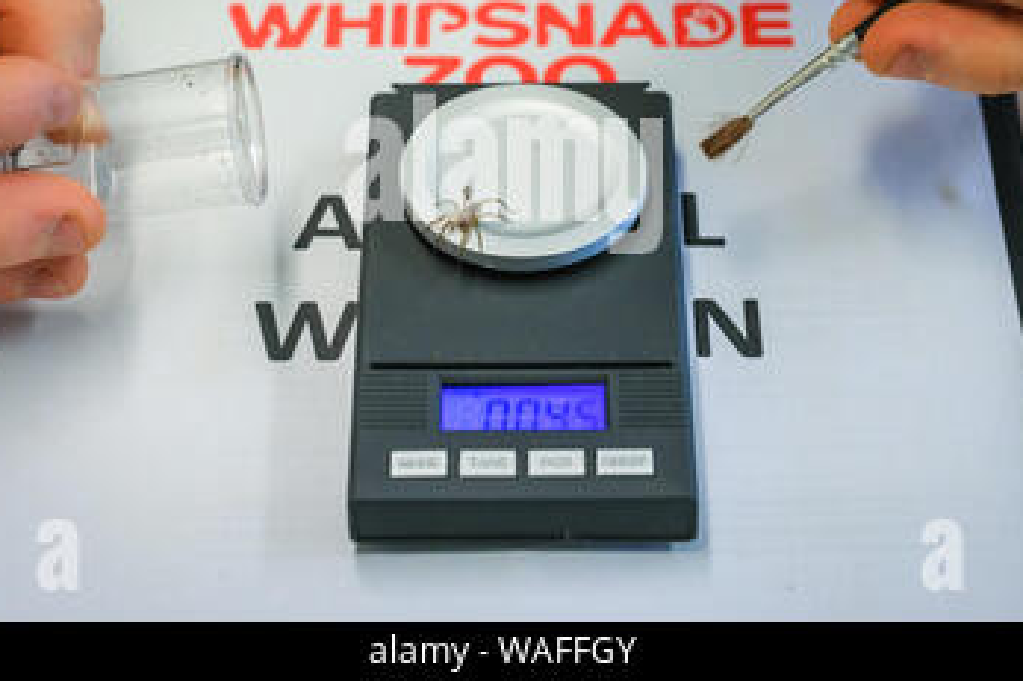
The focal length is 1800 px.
The camera sees the digital scale seen at column 520, row 325 at a depth of 49.5 cm.
The real-world width of the round weighing dish seen at column 523, row 178 is close to 6.9 cm.
The glass beaker seen at column 160, row 140 is at a depth of 53.8 cm.
The estimated width of the spider seen at column 467, row 219 is 2.2 cm.
